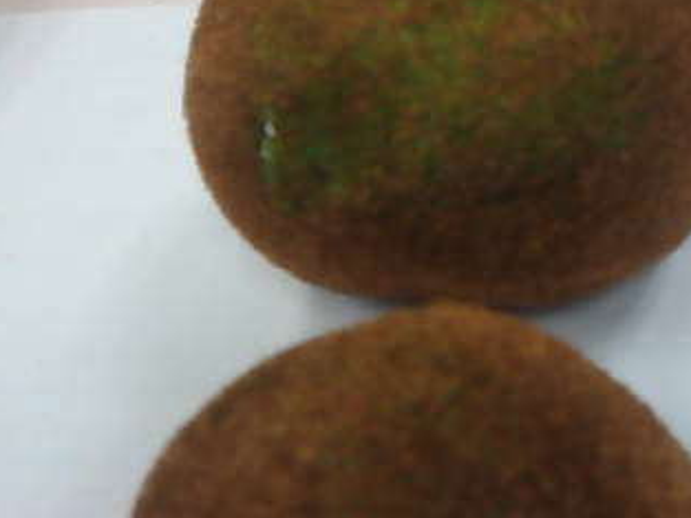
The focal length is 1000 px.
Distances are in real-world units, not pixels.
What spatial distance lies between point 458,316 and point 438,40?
0.116 feet

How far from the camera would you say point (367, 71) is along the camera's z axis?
0.113m

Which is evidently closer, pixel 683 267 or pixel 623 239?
pixel 623 239

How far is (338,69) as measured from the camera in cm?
11.5

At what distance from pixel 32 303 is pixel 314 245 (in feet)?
0.205

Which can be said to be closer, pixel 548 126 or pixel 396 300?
pixel 548 126

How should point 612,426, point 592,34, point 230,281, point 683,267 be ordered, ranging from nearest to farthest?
point 612,426, point 592,34, point 683,267, point 230,281

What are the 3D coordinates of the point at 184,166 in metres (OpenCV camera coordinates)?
(-0.027, -0.016, 0.180)

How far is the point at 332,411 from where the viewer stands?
0.082 m

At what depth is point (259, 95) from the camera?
0.122 metres

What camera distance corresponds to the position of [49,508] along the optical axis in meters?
0.145

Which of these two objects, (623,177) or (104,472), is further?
(104,472)

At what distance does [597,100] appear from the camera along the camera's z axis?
109 millimetres

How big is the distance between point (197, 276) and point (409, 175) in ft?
0.197

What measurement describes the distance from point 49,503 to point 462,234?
0.072m

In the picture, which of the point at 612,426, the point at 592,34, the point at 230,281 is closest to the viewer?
the point at 612,426

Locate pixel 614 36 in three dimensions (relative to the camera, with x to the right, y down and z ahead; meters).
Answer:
(0.029, -0.024, 0.109)

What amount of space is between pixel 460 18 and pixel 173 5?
110mm

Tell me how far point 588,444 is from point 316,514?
0.86 inches

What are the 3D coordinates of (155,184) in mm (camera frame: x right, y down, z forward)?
(-32, -12, 179)

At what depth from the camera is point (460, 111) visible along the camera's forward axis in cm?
11.0

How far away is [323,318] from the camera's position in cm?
15.2

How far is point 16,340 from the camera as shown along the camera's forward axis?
16.6 cm
